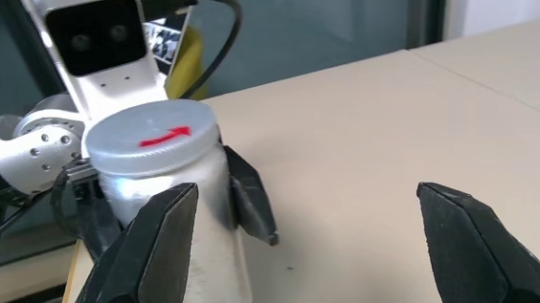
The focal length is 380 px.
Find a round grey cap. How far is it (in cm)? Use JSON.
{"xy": [150, 139], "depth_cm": 14.5}
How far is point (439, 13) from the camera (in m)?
1.494
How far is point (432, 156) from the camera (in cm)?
44.9
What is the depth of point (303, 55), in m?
1.358
